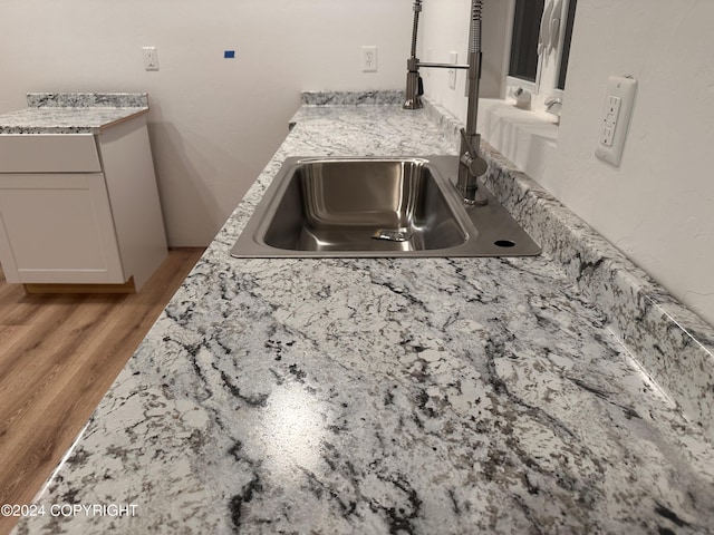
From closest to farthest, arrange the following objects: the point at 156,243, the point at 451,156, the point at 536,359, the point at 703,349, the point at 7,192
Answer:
the point at 703,349, the point at 536,359, the point at 451,156, the point at 7,192, the point at 156,243

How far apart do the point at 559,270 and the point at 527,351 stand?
0.24m

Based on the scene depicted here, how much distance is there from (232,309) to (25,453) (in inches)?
50.8

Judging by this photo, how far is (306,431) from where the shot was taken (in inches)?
18.8

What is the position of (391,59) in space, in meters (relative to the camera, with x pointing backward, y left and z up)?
(-2.64, -0.17, 1.05)

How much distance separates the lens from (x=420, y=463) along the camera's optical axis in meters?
0.44

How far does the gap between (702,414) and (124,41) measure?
2.85 m

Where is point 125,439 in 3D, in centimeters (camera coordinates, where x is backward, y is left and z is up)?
(-47, 21, -15)

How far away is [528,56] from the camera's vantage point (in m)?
1.46

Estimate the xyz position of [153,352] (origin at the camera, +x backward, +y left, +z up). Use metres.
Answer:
(-0.60, 0.23, -0.10)

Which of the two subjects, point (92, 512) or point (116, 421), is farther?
point (116, 421)

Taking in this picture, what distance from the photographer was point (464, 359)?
0.58 m

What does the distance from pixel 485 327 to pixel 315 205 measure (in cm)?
91

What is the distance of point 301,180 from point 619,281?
3.20 feet

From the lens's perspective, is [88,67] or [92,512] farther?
[88,67]

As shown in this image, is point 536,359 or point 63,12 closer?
point 536,359

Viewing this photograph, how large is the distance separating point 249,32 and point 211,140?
58 cm

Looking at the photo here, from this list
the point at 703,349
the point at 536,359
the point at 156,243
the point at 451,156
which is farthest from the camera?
the point at 156,243

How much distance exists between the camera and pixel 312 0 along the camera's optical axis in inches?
99.3

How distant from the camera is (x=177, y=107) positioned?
2695 mm

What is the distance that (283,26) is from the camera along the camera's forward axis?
8.41 feet

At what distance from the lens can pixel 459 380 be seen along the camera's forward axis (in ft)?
1.80

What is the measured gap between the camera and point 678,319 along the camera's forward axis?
53cm
